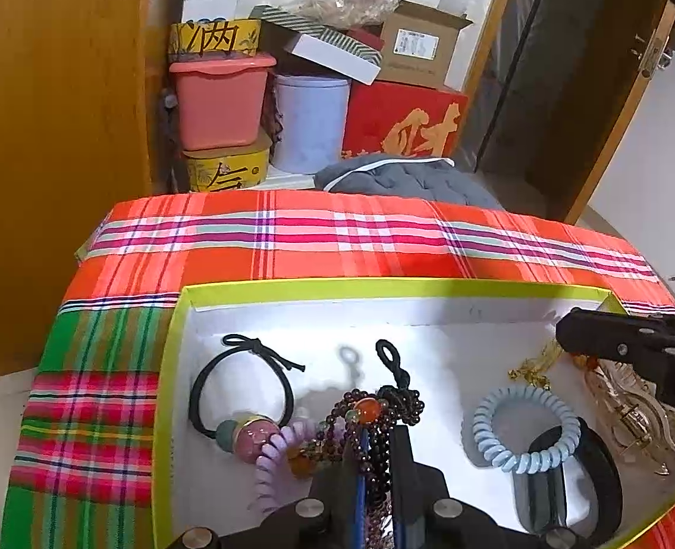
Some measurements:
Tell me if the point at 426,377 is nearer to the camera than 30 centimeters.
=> yes
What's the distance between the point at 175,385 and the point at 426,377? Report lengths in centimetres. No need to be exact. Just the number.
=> 12
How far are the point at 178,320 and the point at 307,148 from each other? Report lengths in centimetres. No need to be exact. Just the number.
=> 81
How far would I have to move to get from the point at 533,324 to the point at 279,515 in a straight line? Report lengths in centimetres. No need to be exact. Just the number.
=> 21
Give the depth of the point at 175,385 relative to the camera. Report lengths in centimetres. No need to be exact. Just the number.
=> 13
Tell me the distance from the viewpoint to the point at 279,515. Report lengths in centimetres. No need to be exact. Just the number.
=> 7
